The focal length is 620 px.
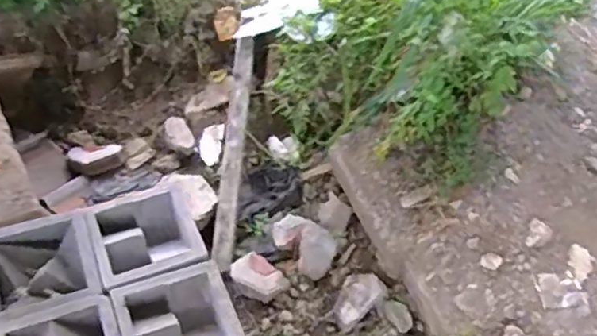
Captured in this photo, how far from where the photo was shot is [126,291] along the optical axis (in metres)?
1.10

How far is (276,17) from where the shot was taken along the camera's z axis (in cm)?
217.5

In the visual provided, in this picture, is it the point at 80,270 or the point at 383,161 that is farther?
the point at 383,161

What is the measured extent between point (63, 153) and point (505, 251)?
4.735ft

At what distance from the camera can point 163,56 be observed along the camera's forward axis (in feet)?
7.29

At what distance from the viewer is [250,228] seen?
1926 mm

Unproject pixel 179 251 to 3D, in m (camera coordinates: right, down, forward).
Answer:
(-0.231, 0.161, 1.183)

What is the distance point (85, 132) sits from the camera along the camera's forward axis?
211.5 cm

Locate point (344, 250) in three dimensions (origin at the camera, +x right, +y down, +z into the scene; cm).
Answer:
(13.9, 25.2, 187.9)

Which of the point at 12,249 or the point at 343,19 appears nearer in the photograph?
the point at 12,249

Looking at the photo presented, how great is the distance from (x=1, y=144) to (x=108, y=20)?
0.62 meters

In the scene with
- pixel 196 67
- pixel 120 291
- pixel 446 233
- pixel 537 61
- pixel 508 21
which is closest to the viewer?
pixel 120 291

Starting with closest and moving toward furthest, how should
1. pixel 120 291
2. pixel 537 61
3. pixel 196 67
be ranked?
pixel 120 291 < pixel 537 61 < pixel 196 67

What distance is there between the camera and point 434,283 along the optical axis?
5.160ft

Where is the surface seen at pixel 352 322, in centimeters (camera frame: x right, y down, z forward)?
(15.2, 43.4, 172.4)

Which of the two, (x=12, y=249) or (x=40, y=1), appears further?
(x=40, y=1)

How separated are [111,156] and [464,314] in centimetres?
121.9

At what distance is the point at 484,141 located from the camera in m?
1.74

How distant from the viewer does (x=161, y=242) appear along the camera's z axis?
4.135ft

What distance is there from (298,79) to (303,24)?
0.601 ft

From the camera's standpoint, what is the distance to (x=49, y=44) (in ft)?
6.84

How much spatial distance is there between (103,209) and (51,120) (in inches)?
39.74

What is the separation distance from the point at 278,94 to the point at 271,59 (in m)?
0.18
